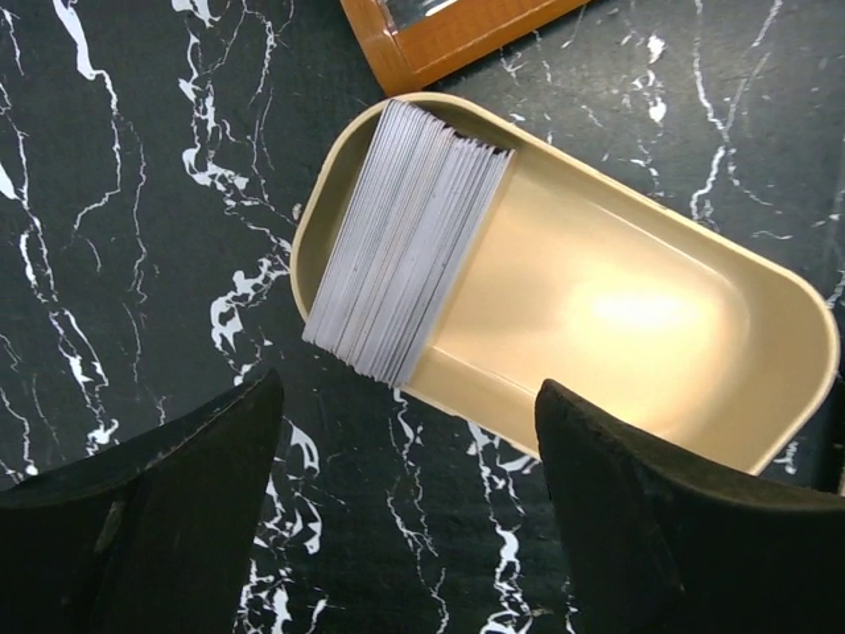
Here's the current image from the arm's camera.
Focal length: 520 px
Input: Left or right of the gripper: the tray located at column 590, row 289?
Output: right
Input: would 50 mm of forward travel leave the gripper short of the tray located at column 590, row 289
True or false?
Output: true
